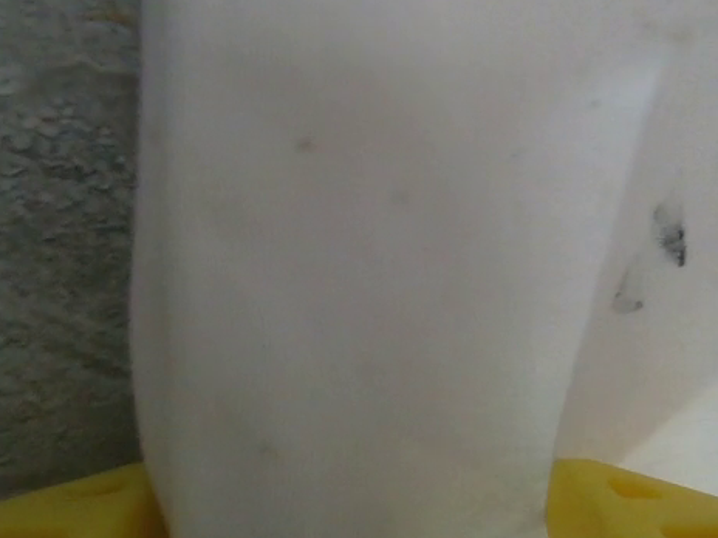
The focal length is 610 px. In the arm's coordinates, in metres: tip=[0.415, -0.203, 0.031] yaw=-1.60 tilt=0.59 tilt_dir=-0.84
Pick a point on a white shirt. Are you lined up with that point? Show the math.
White shirt: pixel (350, 203)
Spot straight below the gripper: (351, 481)
Offset right in the image ~ 0.000 m
Offset up in the image ~ 0.045 m
Image right, in the arm's axes = (cos(yaw), sin(yaw)) = (cos(-1.60), sin(-1.60)) = (-0.029, -1.000)
Image up, in the arm's axes = (-sin(yaw), cos(yaw)) = (1.000, -0.029)
Move = offset right * image right + offset up * image up = 0.000 * (-0.029, -1.000) + 0.045 * (1.000, -0.029) = (0.045, -0.001) m
New position = tip + move = (0.415, -0.203) + (0.045, -0.001) = (0.460, -0.204) m
Distance to move = sqrt(0.045**2 + (-0.001)**2) = 0.045 m
Lined up (within 0.02 m)? 0.045 >= 0.02, so no
